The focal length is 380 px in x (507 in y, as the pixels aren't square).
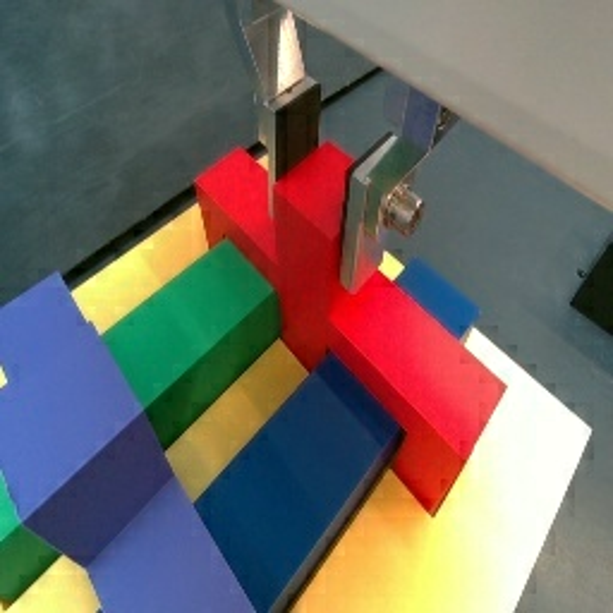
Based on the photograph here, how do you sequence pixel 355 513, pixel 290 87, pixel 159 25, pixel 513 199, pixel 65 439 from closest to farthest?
pixel 65 439 < pixel 290 87 < pixel 355 513 < pixel 159 25 < pixel 513 199

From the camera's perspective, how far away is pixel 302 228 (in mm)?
134

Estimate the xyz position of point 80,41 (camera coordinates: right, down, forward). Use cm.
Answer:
(-16.7, -15.3, 28.3)

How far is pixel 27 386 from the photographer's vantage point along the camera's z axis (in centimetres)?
9.6

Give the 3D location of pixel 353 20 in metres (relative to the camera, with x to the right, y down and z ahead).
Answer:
(0.011, -0.043, 0.074)

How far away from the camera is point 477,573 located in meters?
0.144

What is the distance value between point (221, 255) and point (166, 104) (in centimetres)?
18.8

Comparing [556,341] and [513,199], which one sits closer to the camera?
[556,341]

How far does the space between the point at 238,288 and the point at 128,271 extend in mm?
83

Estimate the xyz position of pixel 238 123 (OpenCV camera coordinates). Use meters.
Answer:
(-0.058, -0.132, 0.354)

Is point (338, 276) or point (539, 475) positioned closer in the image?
point (338, 276)

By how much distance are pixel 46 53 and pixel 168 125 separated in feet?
0.295

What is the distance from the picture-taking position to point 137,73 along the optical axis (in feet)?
0.999

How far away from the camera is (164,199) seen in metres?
0.318

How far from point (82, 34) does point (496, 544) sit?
361 millimetres

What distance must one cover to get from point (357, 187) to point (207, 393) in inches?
4.05

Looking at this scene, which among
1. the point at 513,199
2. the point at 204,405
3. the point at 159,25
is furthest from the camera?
the point at 513,199

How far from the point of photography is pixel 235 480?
0.132 metres

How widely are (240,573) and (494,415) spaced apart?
12.8cm

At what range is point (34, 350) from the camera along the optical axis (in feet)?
0.457

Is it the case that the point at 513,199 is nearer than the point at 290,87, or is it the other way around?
the point at 290,87

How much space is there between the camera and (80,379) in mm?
97

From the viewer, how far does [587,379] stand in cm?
24.8
